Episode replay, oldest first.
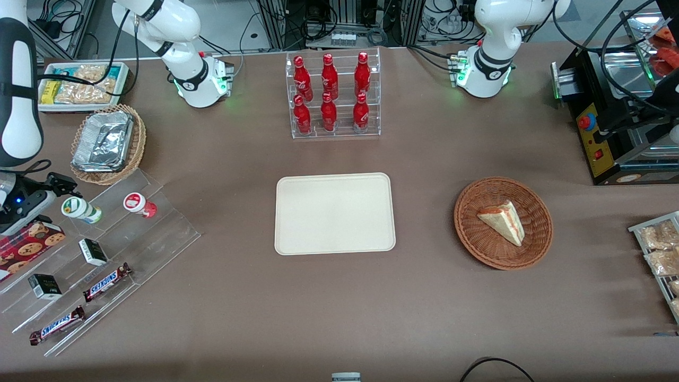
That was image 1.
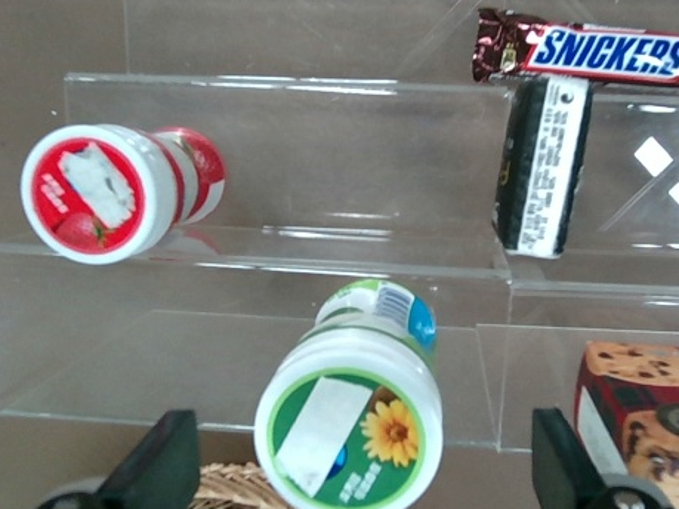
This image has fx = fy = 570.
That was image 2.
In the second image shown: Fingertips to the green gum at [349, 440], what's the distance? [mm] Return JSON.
{"result_mm": 11}
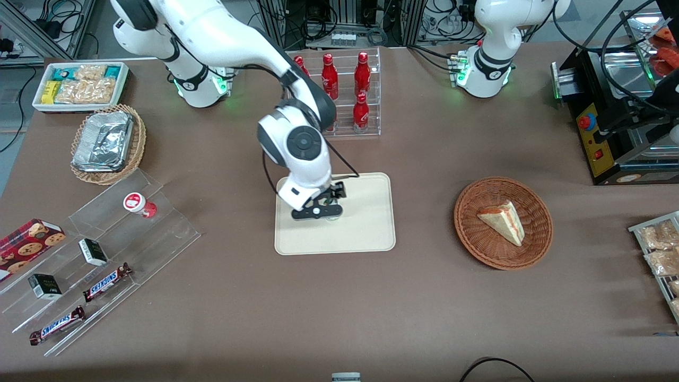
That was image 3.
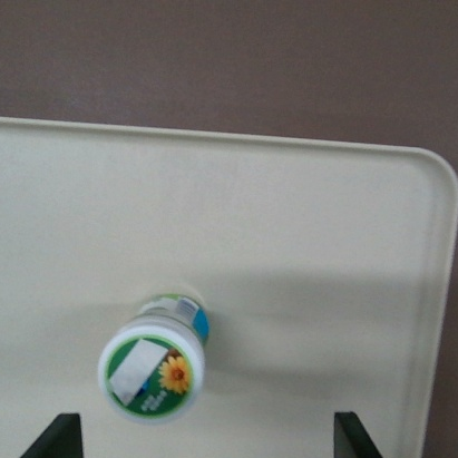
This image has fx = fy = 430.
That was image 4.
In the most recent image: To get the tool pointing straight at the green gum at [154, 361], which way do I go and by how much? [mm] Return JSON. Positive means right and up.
{"right_mm": -29, "up_mm": 3}
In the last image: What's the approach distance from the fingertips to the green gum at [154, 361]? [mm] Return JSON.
{"result_mm": 48}
